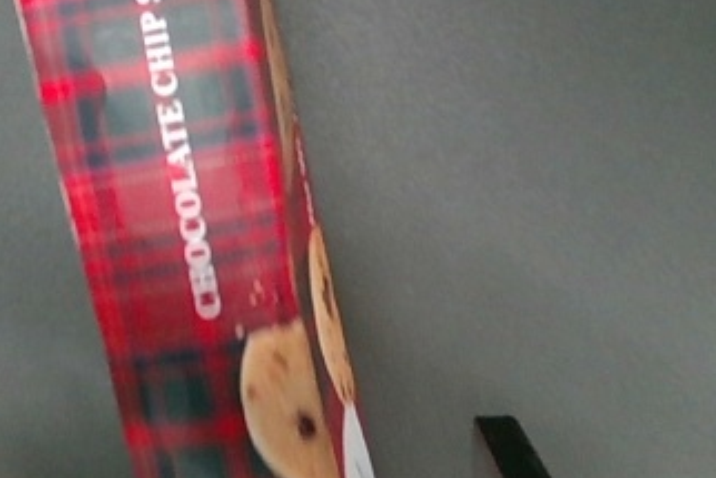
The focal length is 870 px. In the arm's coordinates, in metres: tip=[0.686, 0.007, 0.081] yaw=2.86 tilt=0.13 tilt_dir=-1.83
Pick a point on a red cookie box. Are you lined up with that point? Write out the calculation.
Red cookie box: pixel (194, 201)
Spot straight below the gripper: (213, 421)
Gap right in the image ≈ 0.000 m
Gap up in the image ≈ 0.045 m
Image right, in the arm's axes = (cos(yaw), sin(yaw)) = (cos(2.86), sin(2.86)) = (-0.961, 0.278)
Image up, in the arm's axes = (-sin(yaw), cos(yaw)) = (-0.278, -0.961)
Move = gap right * image right + gap up * image up = 0.000 * (-0.961, 0.278) + 0.045 * (-0.278, -0.961) = (-0.013, -0.043) m
Target = tip + move = (0.686, 0.007) + (-0.013, -0.043) = (0.673, -0.036) m
Length of the move = sqrt((-0.013)^2 + (-0.043)^2) = 0.045 m
Lined up (within 0.02 m)? 0.045 >= 0.02, so no
